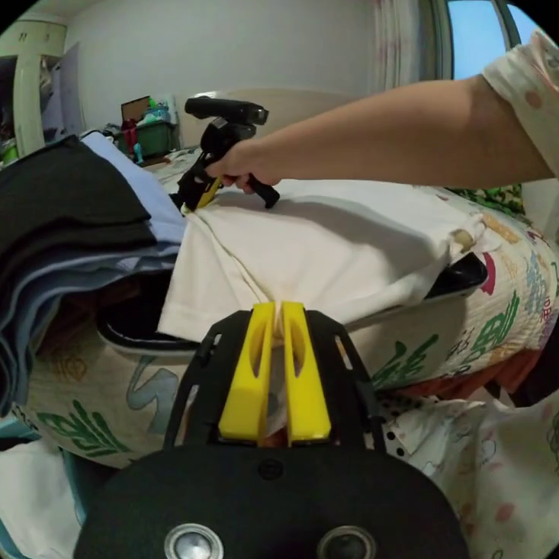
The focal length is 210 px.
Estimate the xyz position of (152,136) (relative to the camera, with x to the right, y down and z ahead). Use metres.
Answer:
(-1.362, -1.611, 1.822)

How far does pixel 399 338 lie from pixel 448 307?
9.8 centimetres

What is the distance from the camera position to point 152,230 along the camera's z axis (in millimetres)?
172

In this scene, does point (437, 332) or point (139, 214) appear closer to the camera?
point (139, 214)

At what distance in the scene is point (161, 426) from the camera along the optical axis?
0.627ft

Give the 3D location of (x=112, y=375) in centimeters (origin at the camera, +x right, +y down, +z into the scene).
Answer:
(-18.5, 10.1, 17.6)

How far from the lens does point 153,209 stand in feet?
0.613

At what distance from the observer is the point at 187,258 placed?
0.634ft

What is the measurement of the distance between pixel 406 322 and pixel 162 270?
28.9 centimetres

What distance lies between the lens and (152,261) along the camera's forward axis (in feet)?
0.584

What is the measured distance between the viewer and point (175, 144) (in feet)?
7.070

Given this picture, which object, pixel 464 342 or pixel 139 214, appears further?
pixel 464 342

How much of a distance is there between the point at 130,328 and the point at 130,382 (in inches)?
2.79

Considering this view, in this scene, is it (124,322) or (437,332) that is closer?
(124,322)

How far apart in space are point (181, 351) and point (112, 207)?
0.137 meters

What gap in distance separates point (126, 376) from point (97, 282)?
0.114 metres

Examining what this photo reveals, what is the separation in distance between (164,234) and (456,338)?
46.2 centimetres

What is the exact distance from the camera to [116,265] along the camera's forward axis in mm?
141

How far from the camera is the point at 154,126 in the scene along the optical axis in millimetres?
1767

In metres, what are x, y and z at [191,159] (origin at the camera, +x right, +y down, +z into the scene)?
(-0.744, -1.047, 1.597)

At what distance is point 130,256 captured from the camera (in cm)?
14.8
